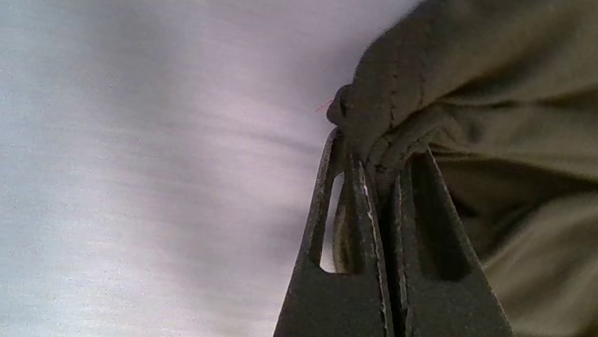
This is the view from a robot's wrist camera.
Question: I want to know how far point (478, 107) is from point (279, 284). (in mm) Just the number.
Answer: 86

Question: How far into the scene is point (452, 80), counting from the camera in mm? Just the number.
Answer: 123

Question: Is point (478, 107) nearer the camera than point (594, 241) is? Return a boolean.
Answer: True

